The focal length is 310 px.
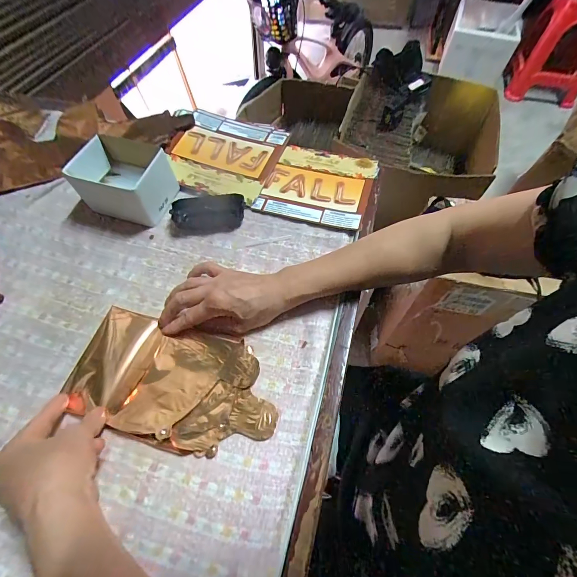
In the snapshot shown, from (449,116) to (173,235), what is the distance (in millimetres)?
1122

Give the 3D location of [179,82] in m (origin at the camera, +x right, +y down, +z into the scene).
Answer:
(-0.569, -1.080, 1.629)

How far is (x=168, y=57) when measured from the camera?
147.3cm

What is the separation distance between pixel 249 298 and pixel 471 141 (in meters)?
1.217

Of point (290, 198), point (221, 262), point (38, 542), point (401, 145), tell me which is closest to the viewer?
point (38, 542)

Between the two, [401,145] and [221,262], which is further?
[401,145]

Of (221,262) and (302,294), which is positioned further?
(221,262)

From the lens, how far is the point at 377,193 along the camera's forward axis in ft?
1.667

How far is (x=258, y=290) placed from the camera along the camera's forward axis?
0.373m

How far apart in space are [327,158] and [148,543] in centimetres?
56.6

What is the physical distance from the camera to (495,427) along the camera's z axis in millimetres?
213

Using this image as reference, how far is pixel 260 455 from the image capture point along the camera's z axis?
0.329 meters

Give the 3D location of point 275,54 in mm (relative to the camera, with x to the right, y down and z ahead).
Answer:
(-51, -910, 1209)

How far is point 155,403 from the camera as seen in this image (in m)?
0.350

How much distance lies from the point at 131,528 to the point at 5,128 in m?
0.704

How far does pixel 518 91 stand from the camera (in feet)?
6.808

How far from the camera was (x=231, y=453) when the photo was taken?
1.086 ft

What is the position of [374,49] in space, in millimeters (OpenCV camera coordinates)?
(623, -1725, 2247)

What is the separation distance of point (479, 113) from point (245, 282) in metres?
1.175

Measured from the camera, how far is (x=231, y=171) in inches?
20.63

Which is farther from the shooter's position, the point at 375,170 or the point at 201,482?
the point at 375,170

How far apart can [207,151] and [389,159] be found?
62.6 centimetres

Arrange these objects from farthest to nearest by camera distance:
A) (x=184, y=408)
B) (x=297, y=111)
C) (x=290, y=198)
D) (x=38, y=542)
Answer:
(x=297, y=111) → (x=290, y=198) → (x=184, y=408) → (x=38, y=542)
